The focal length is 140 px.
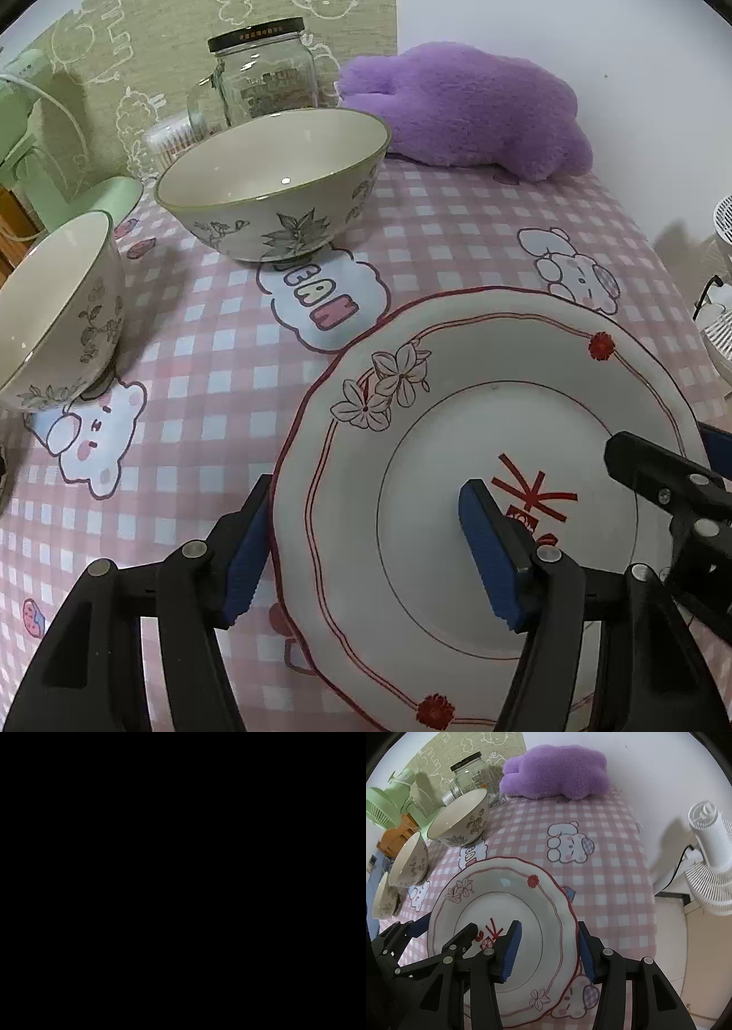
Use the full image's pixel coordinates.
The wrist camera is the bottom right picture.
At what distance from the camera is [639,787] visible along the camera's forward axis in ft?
0.770

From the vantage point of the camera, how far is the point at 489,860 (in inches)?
5.73

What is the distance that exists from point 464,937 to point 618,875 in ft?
0.589

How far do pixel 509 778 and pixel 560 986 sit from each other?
1.125 feet

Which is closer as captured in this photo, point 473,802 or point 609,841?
point 609,841

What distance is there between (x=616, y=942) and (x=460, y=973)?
136mm

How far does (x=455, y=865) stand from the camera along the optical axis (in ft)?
0.665

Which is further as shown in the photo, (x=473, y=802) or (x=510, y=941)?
(x=473, y=802)

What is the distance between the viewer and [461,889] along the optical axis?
0.148m

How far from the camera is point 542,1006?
0.087 meters

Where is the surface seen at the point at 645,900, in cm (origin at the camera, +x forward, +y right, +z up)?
(13.3, 11.3, -1.3)

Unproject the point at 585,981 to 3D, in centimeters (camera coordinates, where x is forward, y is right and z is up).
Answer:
(11.2, 3.6, -8.9)

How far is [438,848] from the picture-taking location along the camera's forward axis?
24.2cm

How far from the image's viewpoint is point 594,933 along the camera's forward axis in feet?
0.429

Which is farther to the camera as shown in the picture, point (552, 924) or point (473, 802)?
point (473, 802)

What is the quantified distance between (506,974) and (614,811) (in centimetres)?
26.5

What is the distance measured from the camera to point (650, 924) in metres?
0.121
